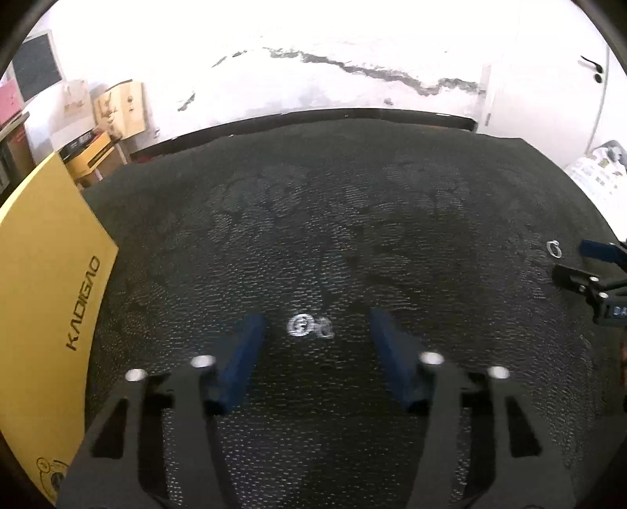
depth from camera for point [152, 125]
In inches, please. Return JSON.
Answer: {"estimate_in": 42.6}
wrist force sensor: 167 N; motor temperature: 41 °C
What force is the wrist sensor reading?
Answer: The wrist force sensor reads 167 N.
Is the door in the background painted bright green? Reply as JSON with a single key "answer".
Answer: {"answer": "no"}
Ranking point [455, 128] and the small silver charm at pixel [310, 327] by distance from the camera, which comes out farther? Return JSON.
Answer: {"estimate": "point [455, 128]"}
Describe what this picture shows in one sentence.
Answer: A wide-angle view over a dark textured surface with small shiny metallic pieces on it, dark gripper fingers in the foreground, a yellow object with printed lettering on the left, and a cracked white wall and door behind.
Let me know the depth of the black dotted mat at pixel [336, 219]. In inches, please. Return JSON.
Answer: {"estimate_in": 6.8}
